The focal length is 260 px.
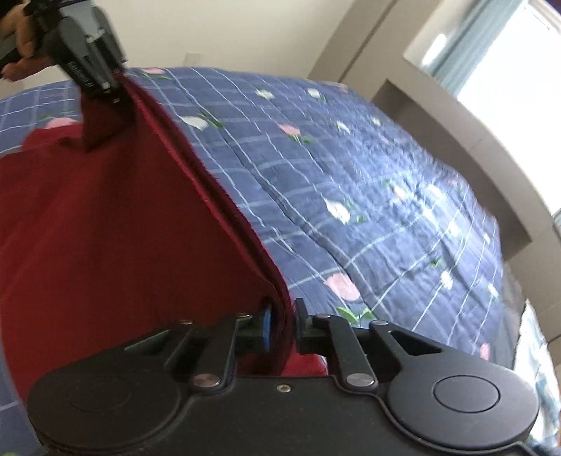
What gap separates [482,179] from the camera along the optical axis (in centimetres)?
126.5

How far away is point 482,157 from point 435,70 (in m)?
0.853

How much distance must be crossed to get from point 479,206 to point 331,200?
2.735 ft

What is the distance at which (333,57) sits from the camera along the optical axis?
1544mm

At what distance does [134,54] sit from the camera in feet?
2.880

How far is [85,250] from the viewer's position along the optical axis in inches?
7.95

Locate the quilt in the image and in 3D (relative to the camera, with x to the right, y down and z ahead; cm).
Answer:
[368, 182], at (18.5, -12.6, 54.6)

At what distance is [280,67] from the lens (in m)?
1.540

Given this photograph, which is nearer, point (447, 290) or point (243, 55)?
point (447, 290)

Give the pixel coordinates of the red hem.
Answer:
[217,196]

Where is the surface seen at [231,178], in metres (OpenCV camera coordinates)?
(-0.075, -0.088, 0.360)

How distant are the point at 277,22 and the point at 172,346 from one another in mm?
1745

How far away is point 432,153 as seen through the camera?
1.510 meters

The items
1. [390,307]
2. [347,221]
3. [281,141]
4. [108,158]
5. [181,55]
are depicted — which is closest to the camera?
[108,158]

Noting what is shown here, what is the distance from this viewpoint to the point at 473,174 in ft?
4.293

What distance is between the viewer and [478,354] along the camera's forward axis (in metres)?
0.353

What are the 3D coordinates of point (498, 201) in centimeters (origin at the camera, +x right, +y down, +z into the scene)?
(133.4, -24.0, 121.5)

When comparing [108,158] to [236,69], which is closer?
[108,158]

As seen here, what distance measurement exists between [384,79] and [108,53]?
5.579ft
